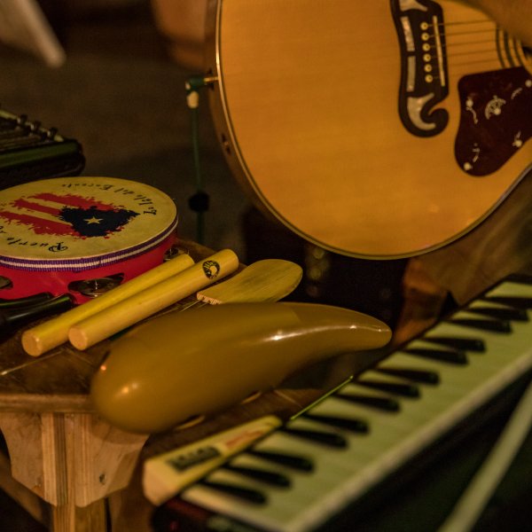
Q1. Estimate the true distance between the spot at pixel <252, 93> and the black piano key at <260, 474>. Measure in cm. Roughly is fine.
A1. ~66 cm.

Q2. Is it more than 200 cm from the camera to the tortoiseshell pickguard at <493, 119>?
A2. No.

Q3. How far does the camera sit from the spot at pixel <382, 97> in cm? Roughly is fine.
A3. ~165 cm.

